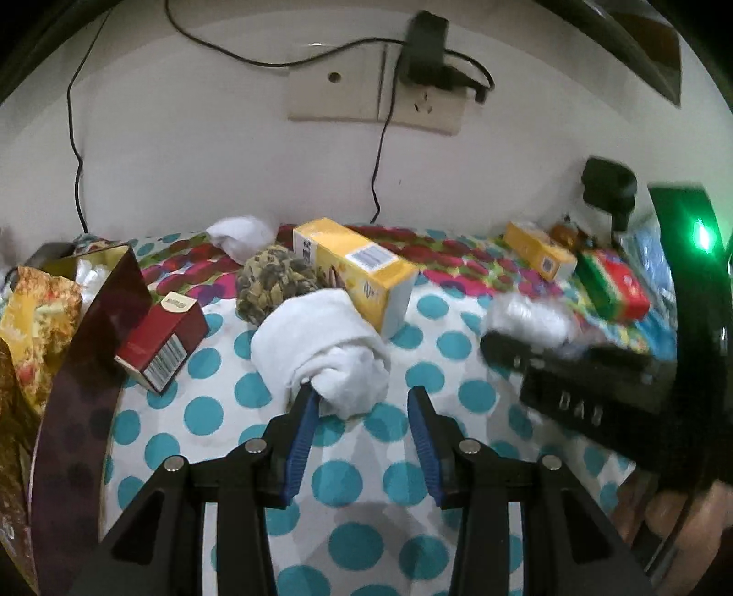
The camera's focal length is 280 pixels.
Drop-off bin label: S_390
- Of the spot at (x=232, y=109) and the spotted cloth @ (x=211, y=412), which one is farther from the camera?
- the spot at (x=232, y=109)
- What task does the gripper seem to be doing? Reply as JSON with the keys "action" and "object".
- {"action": "pick up", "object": "rolled white cloth bundle"}
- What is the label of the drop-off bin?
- The drop-off bin is labelled S_390.
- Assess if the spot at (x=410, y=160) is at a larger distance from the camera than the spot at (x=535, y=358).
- yes
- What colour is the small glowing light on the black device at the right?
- Green
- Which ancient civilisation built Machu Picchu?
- The Inca
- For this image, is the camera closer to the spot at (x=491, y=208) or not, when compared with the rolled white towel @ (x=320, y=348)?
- no
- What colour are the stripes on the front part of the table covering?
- It has teal dots, not stripes
